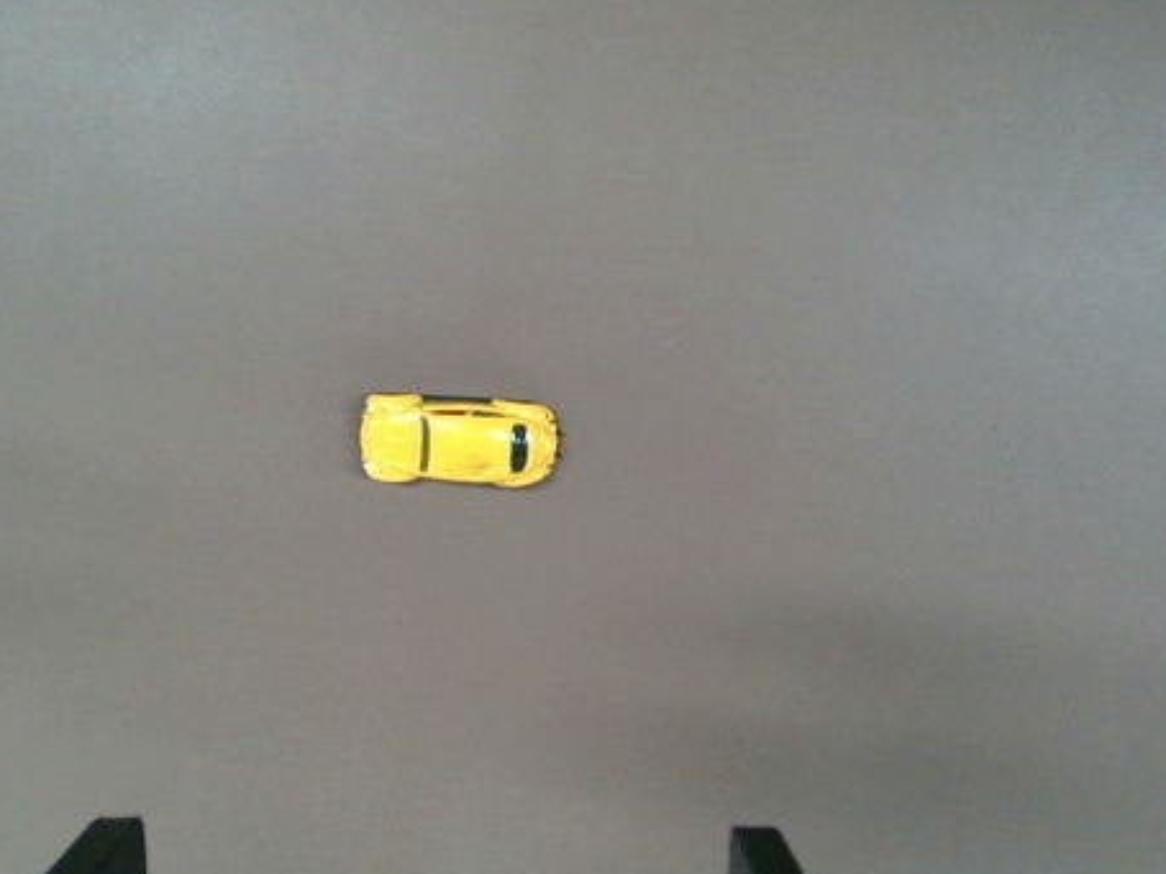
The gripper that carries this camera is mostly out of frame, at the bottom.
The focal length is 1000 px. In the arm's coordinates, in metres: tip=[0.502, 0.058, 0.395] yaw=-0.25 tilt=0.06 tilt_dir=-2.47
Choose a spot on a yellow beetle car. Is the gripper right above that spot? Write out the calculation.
Yellow beetle car: at (480, 442)
Going straight down, the gripper lands at: (508, 484)
Gap right in the image ≈ -0.014 m
Gap up in the image ≈ 0.024 m
Image right, in the arm's axes = (cos(yaw), sin(yaw)) = (cos(-0.25), sin(-0.25)) = (0.969, -0.247)
Image up, in the arm's axes = (-sin(yaw), cos(yaw)) = (0.247, 0.969)
Move = gap right * image right + gap up * image up = -0.014 * (0.969, -0.247) + 0.024 * (0.247, 0.969) = (-0.008, 0.027) m
Goal = tip + move = (0.502, 0.058) + (-0.008, 0.027) = (0.494, 0.085) m
Length of the move = sqrt((-0.008)^2 + 0.027^2) = 0.028 m
Lined up (within 0.02 m)? 0.028 >= 0.02, so no
